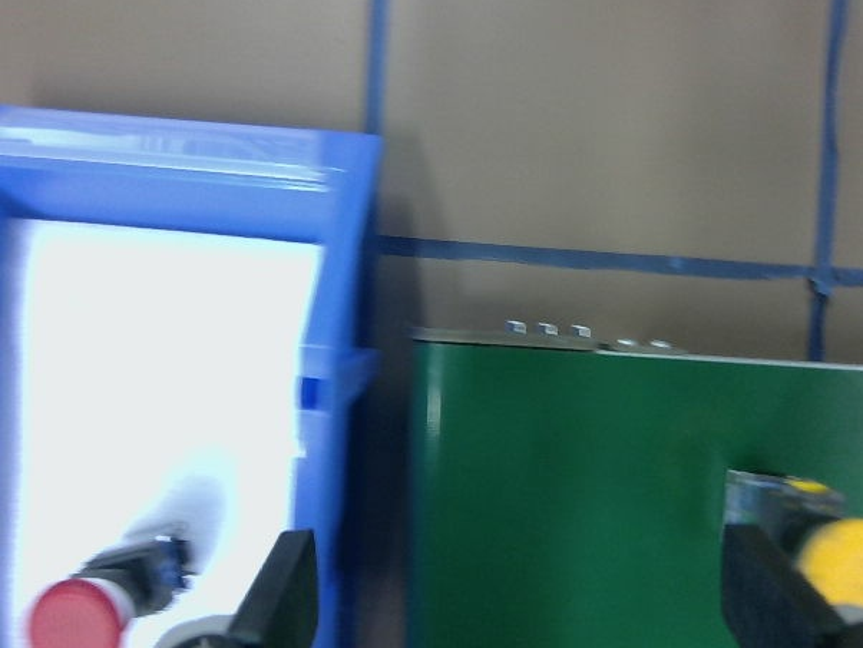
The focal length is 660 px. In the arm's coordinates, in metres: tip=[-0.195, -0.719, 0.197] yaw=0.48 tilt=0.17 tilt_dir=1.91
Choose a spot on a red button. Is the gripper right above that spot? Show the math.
Red button: pixel (75, 615)
Going straight down, the gripper lands at: (487, 455)
Offset right in the image ≈ -0.159 m
Offset up in the image ≈ -0.052 m
Image right, in the arm's axes = (cos(yaw), sin(yaw)) = (cos(0.48), sin(0.48)) = (0.887, 0.462)
Image up, in the arm's axes = (-sin(yaw), cos(yaw)) = (-0.462, 0.887)
Move = offset right × image right + offset up × image up = -0.159 × (0.887, 0.462) + (-0.052) × (-0.462, 0.887) = (-0.117, -0.120) m
Goal = tip + move = (-0.195, -0.719) + (-0.117, -0.120) = (-0.312, -0.839) m
Length of the move = √((-0.117)² + (-0.120)²) = 0.168 m
Lined up (within 0.02 m)? 0.168 ≥ 0.02, so no
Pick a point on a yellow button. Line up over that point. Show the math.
Yellow button: pixel (857, 561)
Going straight down, the gripper lands at: (487, 455)
Offset right in the image ≈ 0.125 m
Offset up in the image ≈ -0.029 m
Image right, in the arm's axes = (cos(yaw), sin(yaw)) = (cos(0.48), sin(0.48)) = (0.887, 0.462)
Image up, in the arm's axes = (-sin(yaw), cos(yaw)) = (-0.462, 0.887)
Move = offset right × image right + offset up × image up = 0.125 × (0.887, 0.462) + (-0.029) × (-0.462, 0.887) = (0.124, 0.032) m
Goal = tip + move = (-0.195, -0.719) + (0.124, 0.032) = (-0.071, -0.687) m
Length of the move = √(0.124² + 0.032²) = 0.128 m
Lined up before the move (within 0.02 m)? 0.128 ≥ 0.02, so no
